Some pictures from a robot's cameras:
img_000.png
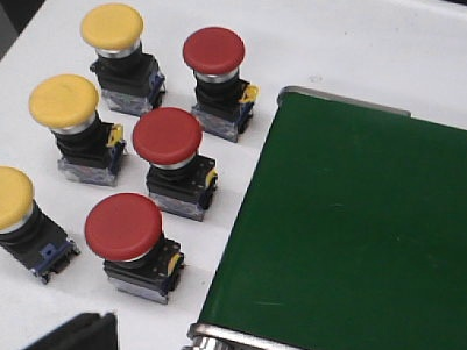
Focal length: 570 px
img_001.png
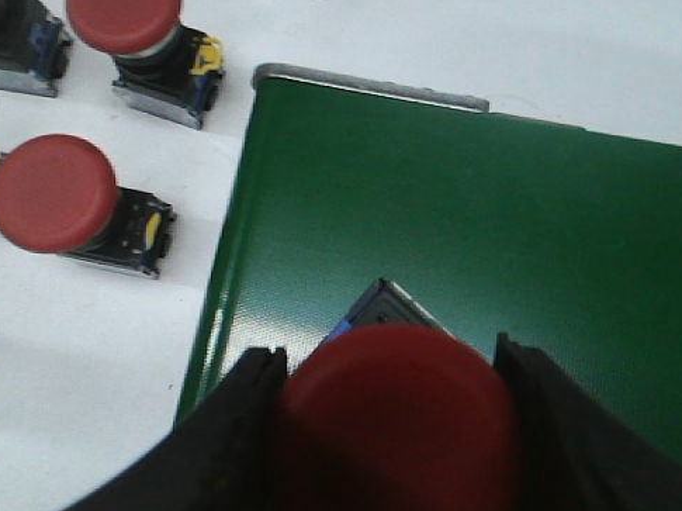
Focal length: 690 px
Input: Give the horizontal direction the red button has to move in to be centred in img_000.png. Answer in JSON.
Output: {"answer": "right"}
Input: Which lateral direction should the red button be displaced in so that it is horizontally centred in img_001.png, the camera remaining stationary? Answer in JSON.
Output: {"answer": "right"}
